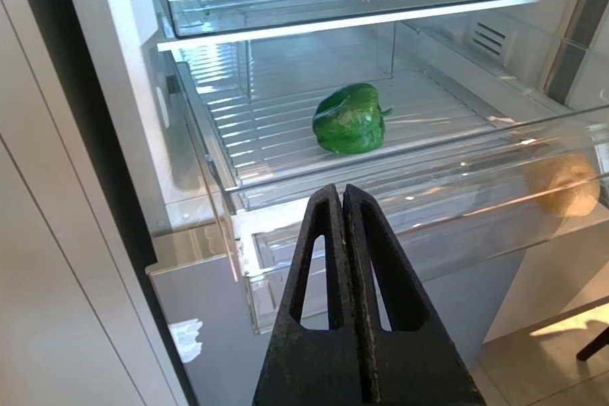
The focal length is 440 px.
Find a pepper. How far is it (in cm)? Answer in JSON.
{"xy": [349, 114], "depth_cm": 50.5}
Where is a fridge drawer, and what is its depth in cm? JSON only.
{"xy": [454, 119], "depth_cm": 63.6}
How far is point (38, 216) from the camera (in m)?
0.501
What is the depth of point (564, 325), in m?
1.329
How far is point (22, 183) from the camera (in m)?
0.472
